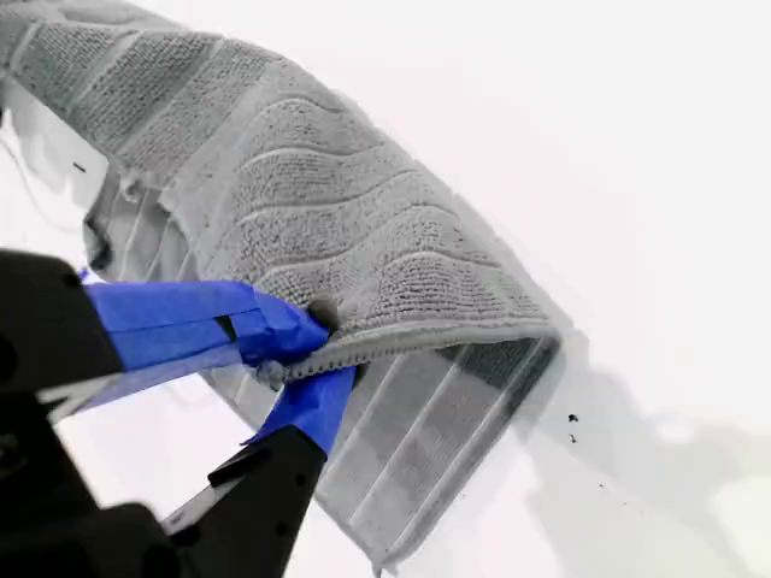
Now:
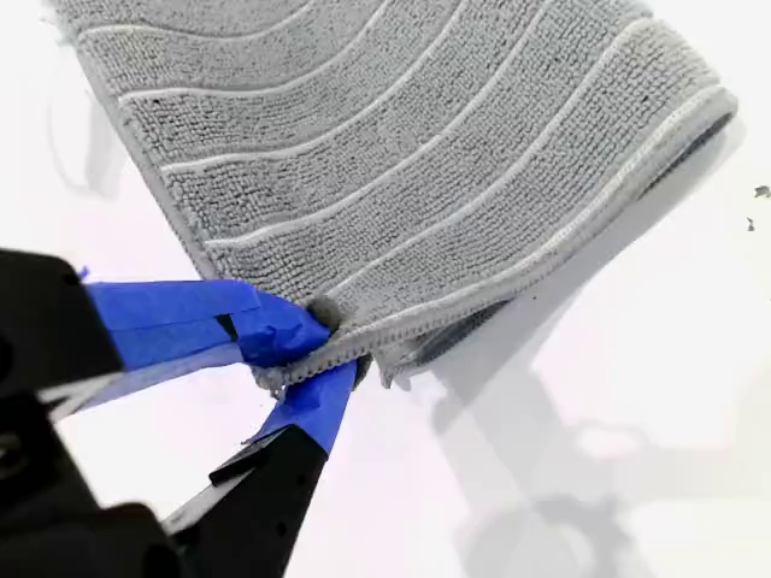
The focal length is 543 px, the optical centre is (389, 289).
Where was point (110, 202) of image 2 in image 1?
[143, 455]
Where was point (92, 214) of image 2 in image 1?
[129, 466]
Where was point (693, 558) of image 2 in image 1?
out of view
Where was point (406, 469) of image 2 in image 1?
out of view
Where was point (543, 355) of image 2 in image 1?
[484, 550]
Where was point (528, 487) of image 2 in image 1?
out of view
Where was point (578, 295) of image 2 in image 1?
[495, 502]
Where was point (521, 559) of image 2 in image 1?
out of view
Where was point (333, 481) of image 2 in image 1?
out of view
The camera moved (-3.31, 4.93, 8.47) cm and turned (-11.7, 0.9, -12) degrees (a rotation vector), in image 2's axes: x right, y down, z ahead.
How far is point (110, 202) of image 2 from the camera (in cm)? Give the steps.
In image 1: (143, 455)
Lens distortion: small
Without the rotation = (143, 455) rotated by (11.7, -0.9, 12) degrees = (123, 287)
Shift in y = 287 − 202 = 85 px
Pixels from centre = 287 − 289 = -2 px
Depth = (focal length × move down − pixels from centre × move ahead) ÷ shift = (543 × 4.93 − (-2) × 8.47) ÷ 85 = (2676.99 − (-16.94)) ÷ 85 = 2693.93 ÷ 85 = 31.7 cm
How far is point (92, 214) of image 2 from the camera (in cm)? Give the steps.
In image 1: (129, 466)
Lens distortion: small
Without the rotation = (129, 466) rotated by (11.7, -0.9, 12) degrees = (108, 295)
Shift in y = 295 − 214 = 81 px
Pixels from centre = 295 − 289 = 6 px
Depth = (focal length × move down − pixels from centre × move ahead) ÷ shift = (543 × 4.93 − 6 × 8.47) ÷ 81 = (2676.99 − 50.82) ÷ 81 = 2626.17 ÷ 81 = 32.4 cm
